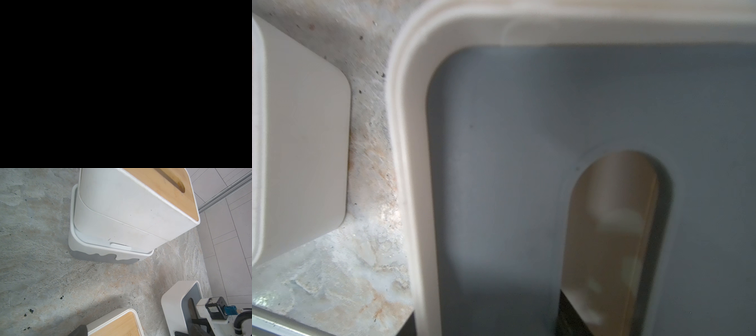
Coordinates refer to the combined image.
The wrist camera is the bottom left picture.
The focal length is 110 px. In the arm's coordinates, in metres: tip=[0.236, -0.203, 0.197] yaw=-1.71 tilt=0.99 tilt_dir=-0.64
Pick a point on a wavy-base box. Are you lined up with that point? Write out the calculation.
Wavy-base box: at (104, 255)
Going straight down, the gripper lands at: (88, 317)
Offset right in the image ≈ 0.003 m
Offset up in the image ≈ 0.117 m
Image right, in the arm's axes = (cos(yaw), sin(yaw)) = (cos(-1.71), sin(-1.71)) = (-0.139, -0.990)
Image up, in the arm's axes = (-sin(yaw), cos(yaw)) = (0.990, -0.139)
Move = offset right * image right + offset up * image up = 0.003 * (-0.139, -0.990) + 0.117 * (0.990, -0.139) = (0.115, -0.019) m
New position = tip + move = (0.236, -0.203) + (0.115, -0.019) = (0.351, -0.222) m
Length of the move = sqrt(0.115^2 + (-0.019)^2) = 0.117 m
Lined up (within 0.02 m)? 0.117 >= 0.02, so no
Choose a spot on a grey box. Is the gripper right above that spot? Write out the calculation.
Grey box: at (173, 304)
Going straight down, the gripper lands at: (88, 317)
Offset right in the image ≈ 0.181 m
Offset up in the image ≈ 0.025 m
Image right, in the arm's axes = (cos(yaw), sin(yaw)) = (cos(-1.71), sin(-1.71)) = (-0.139, -0.990)
Image up, in the arm's axes = (-sin(yaw), cos(yaw)) = (0.990, -0.139)
Move = offset right * image right + offset up * image up = 0.181 * (-0.139, -0.990) + 0.025 * (0.990, -0.139) = (0.000, -0.183) m
New position = tip + move = (0.236, -0.203) + (0.000, -0.183) = (0.236, -0.386) m
Length of the move = sqrt(0.000^2 + (-0.183)^2) = 0.183 m
Lined up (within 0.02 m)? 0.183 >= 0.02, so no
